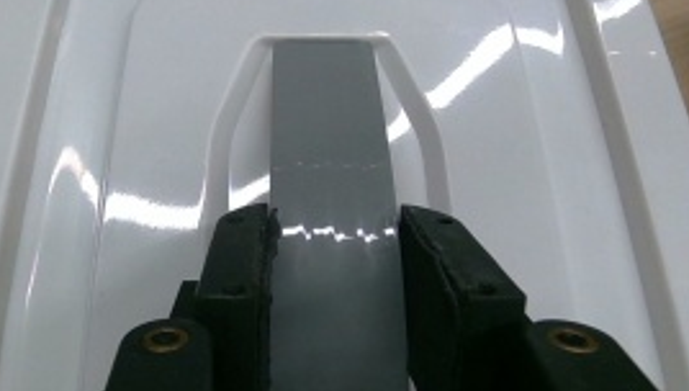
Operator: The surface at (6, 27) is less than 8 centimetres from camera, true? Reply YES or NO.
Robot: NO
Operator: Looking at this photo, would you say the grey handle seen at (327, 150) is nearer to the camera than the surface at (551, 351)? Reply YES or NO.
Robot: NO
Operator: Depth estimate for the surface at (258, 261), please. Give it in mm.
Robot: 87 millimetres
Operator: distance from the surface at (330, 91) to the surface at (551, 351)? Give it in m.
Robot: 0.102 metres
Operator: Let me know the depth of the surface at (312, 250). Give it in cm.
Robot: 11.2 centimetres
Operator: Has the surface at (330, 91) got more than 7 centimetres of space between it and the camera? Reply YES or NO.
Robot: YES
